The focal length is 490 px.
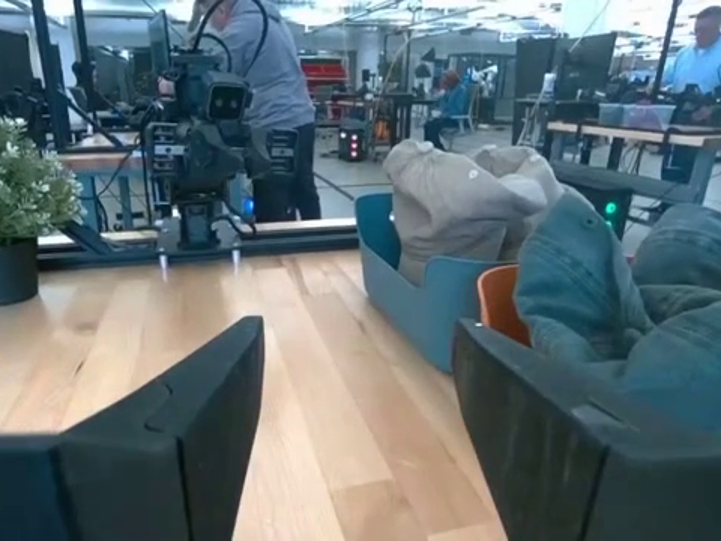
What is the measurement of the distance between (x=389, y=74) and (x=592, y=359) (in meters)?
4.847

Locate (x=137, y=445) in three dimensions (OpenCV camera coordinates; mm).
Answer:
(-26, 20, 54)

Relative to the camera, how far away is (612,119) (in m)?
3.382

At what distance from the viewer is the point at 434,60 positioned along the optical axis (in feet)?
15.173

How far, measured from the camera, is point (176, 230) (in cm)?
75.7

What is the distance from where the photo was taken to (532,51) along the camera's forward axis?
13.615 feet

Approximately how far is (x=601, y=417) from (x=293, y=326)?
19.02 inches

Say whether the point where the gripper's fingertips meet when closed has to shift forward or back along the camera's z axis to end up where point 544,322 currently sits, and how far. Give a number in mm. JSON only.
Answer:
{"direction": "forward", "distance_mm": 166}

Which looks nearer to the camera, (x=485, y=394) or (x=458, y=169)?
(x=485, y=394)

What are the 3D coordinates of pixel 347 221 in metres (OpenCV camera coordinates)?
(-0.025, -0.089, 0.889)

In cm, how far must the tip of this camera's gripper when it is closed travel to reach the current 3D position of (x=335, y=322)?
44.2

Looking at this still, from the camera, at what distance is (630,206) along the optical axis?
3.374 meters

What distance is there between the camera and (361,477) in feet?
1.090

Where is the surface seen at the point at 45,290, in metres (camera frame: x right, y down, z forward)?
(-0.413, 0.027, 0.601)

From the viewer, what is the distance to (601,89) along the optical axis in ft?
12.599

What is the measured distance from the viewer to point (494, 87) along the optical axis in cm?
463.1

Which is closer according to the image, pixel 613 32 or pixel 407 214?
pixel 407 214

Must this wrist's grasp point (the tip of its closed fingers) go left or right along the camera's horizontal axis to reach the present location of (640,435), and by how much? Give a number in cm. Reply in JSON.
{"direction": "right", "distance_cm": 3.4}

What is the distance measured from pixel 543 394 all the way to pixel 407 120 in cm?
496.6

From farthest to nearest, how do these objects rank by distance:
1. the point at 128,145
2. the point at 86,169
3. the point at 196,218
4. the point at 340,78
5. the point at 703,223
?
the point at 340,78 > the point at 128,145 > the point at 86,169 > the point at 196,218 > the point at 703,223

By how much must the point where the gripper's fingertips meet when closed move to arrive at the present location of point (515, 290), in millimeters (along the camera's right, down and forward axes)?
(95, -6, 201)

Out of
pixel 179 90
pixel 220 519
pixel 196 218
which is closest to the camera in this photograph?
pixel 220 519

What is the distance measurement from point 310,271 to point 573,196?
0.437 metres

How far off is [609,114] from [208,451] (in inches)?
152.08

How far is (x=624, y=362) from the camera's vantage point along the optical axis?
0.792ft

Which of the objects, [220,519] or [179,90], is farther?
[179,90]

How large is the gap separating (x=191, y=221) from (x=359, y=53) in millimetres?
4426
